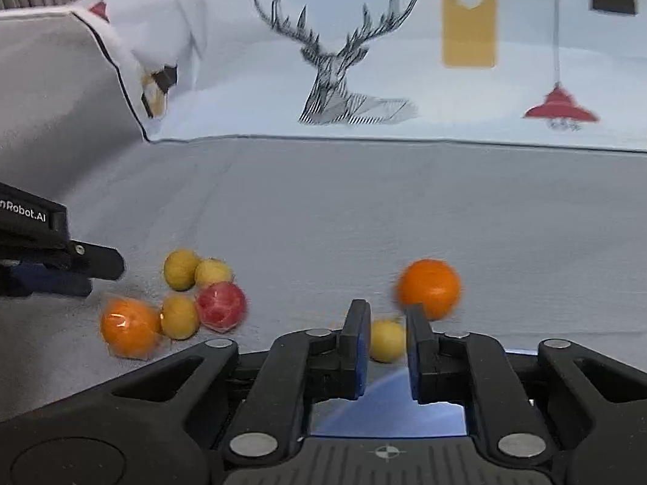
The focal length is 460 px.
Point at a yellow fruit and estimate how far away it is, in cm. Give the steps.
Pixel: (388, 340)
Endpoints: (387, 318), (387, 363)
Span in the image = 363 - 318 = 45 px
True span ≈ 2.6 cm
Distance from the camera = focal length × true span / span in the image = 460 × 2.6 / 45 = 26.6 cm
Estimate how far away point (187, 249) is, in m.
0.330
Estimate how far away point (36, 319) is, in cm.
27.1
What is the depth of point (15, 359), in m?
0.240
